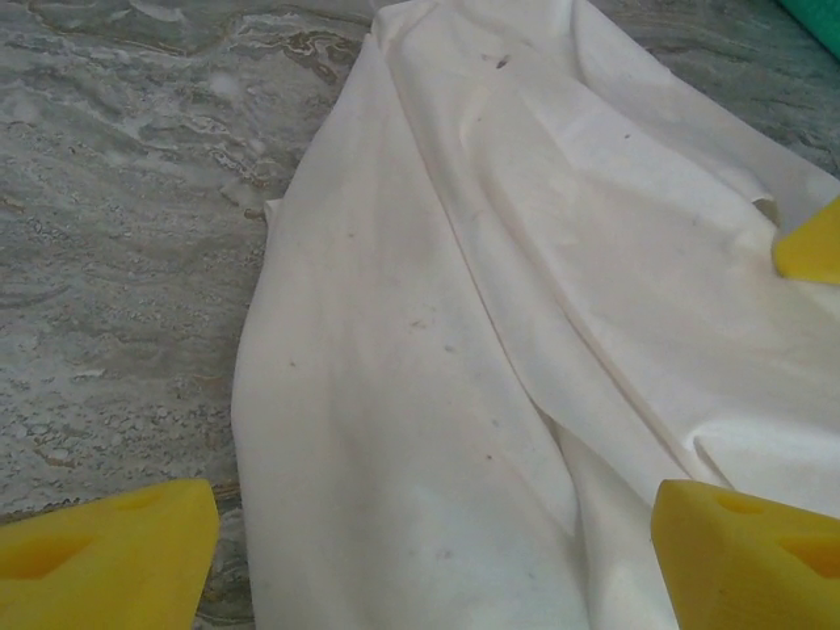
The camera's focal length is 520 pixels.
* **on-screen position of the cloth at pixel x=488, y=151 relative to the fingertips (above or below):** Above.
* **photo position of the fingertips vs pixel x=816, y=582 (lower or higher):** Higher.
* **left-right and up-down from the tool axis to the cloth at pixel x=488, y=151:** Right: 0.025 m, up: 0.038 m.
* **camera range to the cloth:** 0.235 m.
